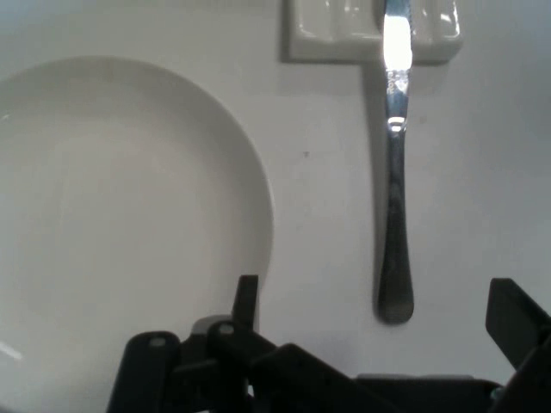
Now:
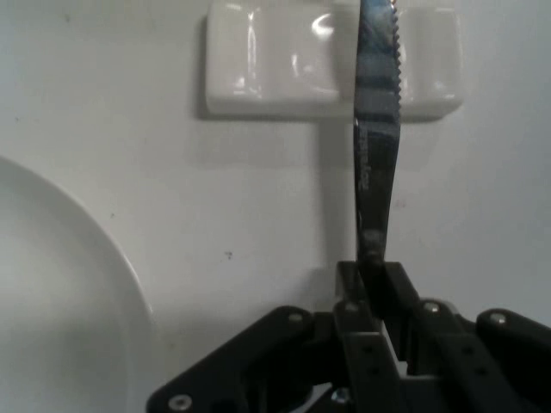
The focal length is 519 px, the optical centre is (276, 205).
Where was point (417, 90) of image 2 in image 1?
[432, 36]
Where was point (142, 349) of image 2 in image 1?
[255, 208]
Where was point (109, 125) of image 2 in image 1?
[221, 67]
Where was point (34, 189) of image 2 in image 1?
[180, 100]
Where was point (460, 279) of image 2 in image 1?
[469, 171]
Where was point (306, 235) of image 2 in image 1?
[359, 141]
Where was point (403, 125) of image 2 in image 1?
[421, 67]
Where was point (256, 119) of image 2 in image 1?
[321, 63]
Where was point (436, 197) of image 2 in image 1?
[448, 116]
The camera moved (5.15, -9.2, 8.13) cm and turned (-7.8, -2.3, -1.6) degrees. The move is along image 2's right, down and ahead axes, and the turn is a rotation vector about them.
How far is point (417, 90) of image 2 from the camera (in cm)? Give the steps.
In image 1: (432, 36)
Lens distortion: small
Without the rotation = (432, 36) rotated by (7.8, 2.3, 1.6) degrees = (471, -44)
Shift in y = -44 - 90 = -134 px
Pixels from centre = -44 - 205 = -249 px
Depth = (focal length × move down - pixels from centre × move ahead) / shift = (519 × (-9.2) - (-249) × 8.13) / (-134) = (-4774.8 - (-2024.37)) / (-134) = -2750.43 / (-134) = 20.5 cm
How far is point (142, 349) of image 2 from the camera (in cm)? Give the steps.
In image 1: (255, 208)
Lens distortion: small
Without the rotation = (255, 208) rotated by (7.8, 2.3, 1.6) degrees = (277, 137)
Shift in y = 137 - 349 = -212 px
Pixels from centre = 137 - 205 = -68 px
Depth = (focal length × move down - pixels from centre × move ahead) / shift = (519 × (-9.2) - (-68) × 8.13) / (-212) = (-4774.8 - (-552.84)) / (-212) = -4221.96 / (-212) = 19.9 cm
